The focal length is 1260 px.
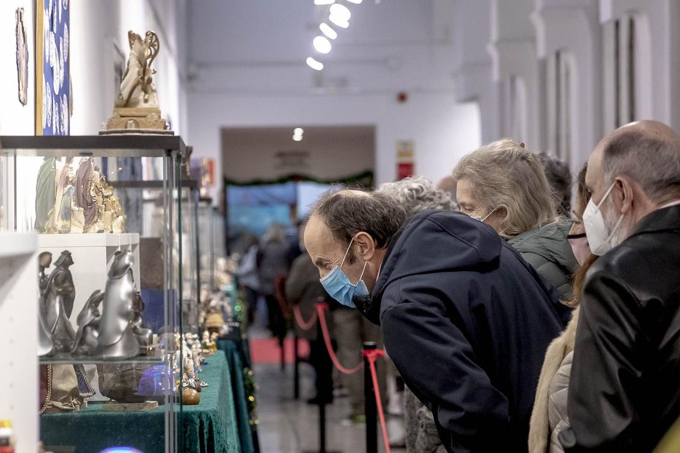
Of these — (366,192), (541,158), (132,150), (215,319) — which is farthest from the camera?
(215,319)

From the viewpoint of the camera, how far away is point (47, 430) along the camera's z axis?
3.31m

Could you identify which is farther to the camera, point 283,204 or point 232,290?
point 283,204

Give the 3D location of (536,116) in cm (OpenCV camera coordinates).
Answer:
(210, -117, 1368)

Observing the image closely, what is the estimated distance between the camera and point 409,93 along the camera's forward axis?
21616 mm

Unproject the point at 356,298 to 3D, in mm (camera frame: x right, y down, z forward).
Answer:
(50, 222, 3884)

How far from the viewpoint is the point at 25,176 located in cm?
330

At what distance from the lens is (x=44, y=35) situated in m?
4.98

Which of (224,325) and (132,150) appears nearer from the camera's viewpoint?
(132,150)

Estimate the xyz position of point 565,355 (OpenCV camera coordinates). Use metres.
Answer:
(0.53, 0.30, 2.96)

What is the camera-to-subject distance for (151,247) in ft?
11.3

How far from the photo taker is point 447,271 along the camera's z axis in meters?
3.40

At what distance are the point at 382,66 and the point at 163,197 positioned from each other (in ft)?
60.6

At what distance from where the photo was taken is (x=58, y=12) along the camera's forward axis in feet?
17.6

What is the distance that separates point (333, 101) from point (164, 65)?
806 centimetres

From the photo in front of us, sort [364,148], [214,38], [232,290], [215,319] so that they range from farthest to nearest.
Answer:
[364,148], [214,38], [232,290], [215,319]

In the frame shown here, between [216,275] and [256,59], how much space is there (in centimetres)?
1162

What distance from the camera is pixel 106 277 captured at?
335 cm

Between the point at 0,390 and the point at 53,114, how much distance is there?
118 inches

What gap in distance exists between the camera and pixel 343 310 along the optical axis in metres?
10.6

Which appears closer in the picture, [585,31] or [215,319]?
[215,319]

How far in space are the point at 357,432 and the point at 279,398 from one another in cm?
245

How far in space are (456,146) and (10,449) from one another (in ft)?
64.3
